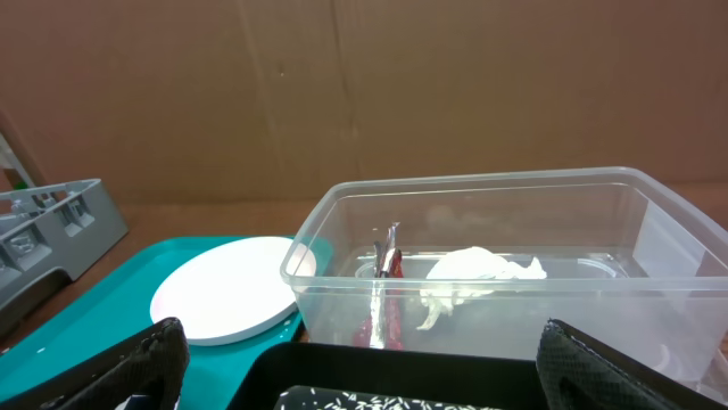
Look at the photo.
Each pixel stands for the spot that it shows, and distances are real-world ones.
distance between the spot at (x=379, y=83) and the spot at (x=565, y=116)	27.8 centimeters
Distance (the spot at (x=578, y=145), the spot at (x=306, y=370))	49.7 centimeters
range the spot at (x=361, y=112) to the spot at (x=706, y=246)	45.1 centimeters
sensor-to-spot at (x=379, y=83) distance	56.8 centimeters
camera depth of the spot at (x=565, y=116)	53.2 centimeters
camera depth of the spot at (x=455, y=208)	41.7 centimeters
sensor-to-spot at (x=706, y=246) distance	25.4 centimeters
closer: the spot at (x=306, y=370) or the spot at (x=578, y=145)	The spot at (x=306, y=370)
